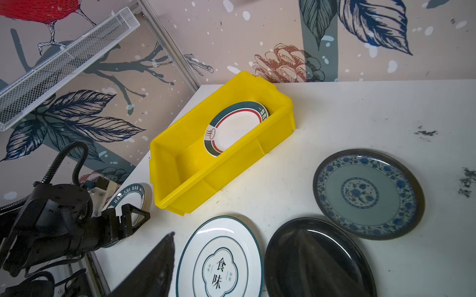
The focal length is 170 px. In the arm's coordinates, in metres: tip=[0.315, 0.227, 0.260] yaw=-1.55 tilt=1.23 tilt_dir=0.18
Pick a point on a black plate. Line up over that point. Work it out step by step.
Black plate: at (314, 260)
Where the gripper would land: (302, 284)
Offset right in the picture ≈ 0.039 m
Offset up in the picture ≈ -0.012 m, after correcting for the viewing angle (in raw pixels, the point is above the landing spot)
Picture right, in the arm's axes = (cos(yaw), sin(yaw)) = (cos(-1.55), sin(-1.55)) = (0.021, -1.000)
Picture up, in the arm's axes = (-sin(yaw), cos(yaw)) = (1.000, 0.021)
Move = offset right · picture right + offset up · picture up = 0.039 · (0.021, -1.000) + (-0.012) · (1.000, 0.021) = (-0.011, -0.039) m
New position = tip + move = (0.315, 0.227) + (-0.011, -0.039) = (0.304, 0.188) m
Length of the move = √((-0.011)² + (-0.039)²) = 0.041 m
Lined up before moving (within 0.02 m)? 0.041 ≥ 0.02, so no
